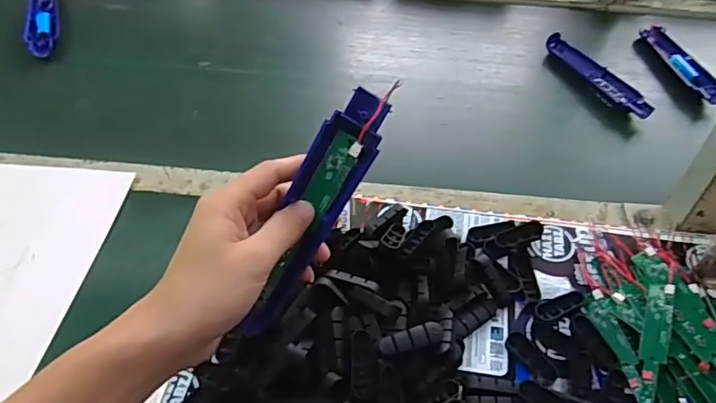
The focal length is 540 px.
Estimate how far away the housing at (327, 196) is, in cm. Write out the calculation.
Opposite edges: (393, 84), (253, 335)
Physical span ~ 19.1 cm
Span in the image = sqrt((393 - 253)**2 + (335 - 84)**2) = 287 px
Depth = focal length * physical span / span in the image = 540 * 19.1 / 287 = 35.9 cm
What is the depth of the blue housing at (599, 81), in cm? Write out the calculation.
Opposite edges: (546, 41), (649, 116)
Physical span ~ 16.5 cm
Span in the image = sqrt((649 - 546)**2 + (116 - 41)**2) = 127 px
Depth = focal length * physical span / span in the image = 540 * 16.5 / 127 = 70.2 cm
